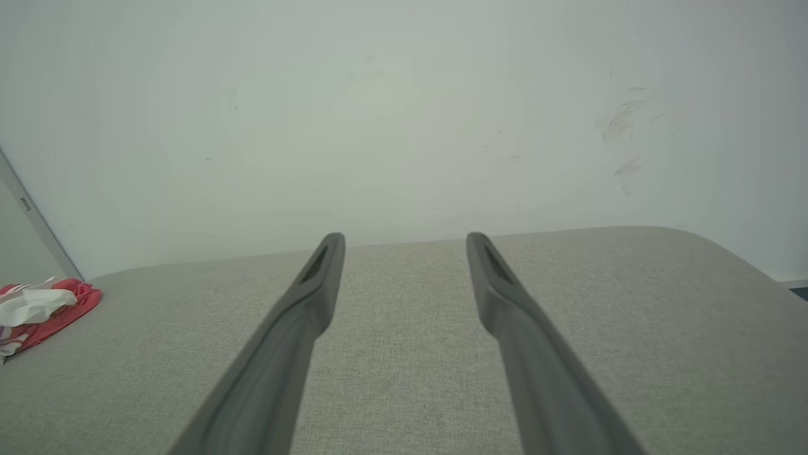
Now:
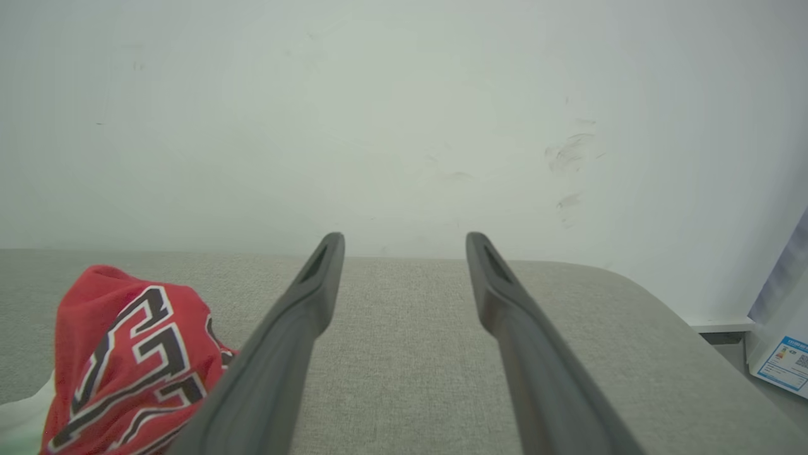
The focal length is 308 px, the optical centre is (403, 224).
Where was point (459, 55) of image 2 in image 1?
[500, 50]
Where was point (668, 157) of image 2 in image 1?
[726, 110]
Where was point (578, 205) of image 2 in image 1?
[637, 170]
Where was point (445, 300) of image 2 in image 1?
[516, 265]
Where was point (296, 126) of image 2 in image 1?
[364, 137]
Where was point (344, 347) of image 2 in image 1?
[439, 304]
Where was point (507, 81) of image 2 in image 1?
[549, 64]
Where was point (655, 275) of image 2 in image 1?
[730, 232]
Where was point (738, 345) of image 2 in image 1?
out of view
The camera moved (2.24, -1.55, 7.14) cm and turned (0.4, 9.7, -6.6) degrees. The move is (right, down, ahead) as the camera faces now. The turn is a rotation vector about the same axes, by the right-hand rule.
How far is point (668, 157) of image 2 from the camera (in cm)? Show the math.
Match in image 1: (726, 110)
Lens distortion: too large to triangulate
Estimated depth ≈ 53.6 cm
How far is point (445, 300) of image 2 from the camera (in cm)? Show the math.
Match in image 1: (516, 265)
Lens distortion: small
Corrected for the turn = (516, 265) rotated by (-0.4, -9.7, 6.6) degrees = (455, 275)
Parallax in y = 275 - 300 = -25 px
Pixels from centre = 275 - 224 = 51 px
Depth = (focal length · move down - pixels from centre · move ahead) / parallax = (308 · (-1.55) - 51 · 7.14) / (-25) = (-477.4 - 364.14) / (-25) = -841.54 / (-25) = 33.7 cm
